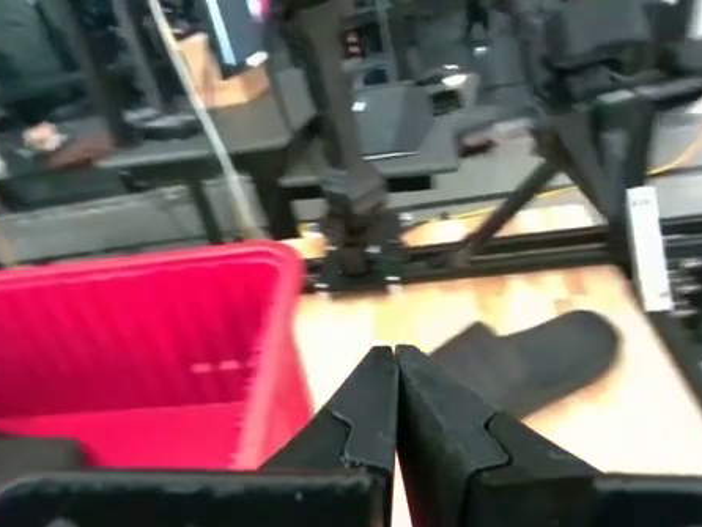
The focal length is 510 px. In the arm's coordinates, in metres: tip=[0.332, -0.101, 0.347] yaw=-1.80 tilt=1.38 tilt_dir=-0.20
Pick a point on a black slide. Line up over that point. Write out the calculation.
Black slide: at (529, 367)
Going straight down, the gripper lands: below the image
Error right in the image ≈ 0.136 m
Error up in the image ≈ 0.306 m
Image right, in the arm's axes = (cos(yaw), sin(yaw)) = (cos(-1.80), sin(-1.80)) = (-0.227, -0.974)
Image up, in the arm's axes = (-sin(yaw), cos(yaw)) = (0.974, -0.227)
Move = error right × image right + error up × image up = 0.136 × (-0.227, -0.974) + 0.306 × (0.974, -0.227) = (0.267, -0.202) m
Goal = tip + move = (0.332, -0.101) + (0.267, -0.202) = (0.599, -0.303) m
Length of the move = √(0.267² + (-0.202)²) = 0.335 m
Already lined up (within 0.02 m)? 0.335 ≥ 0.02, so no
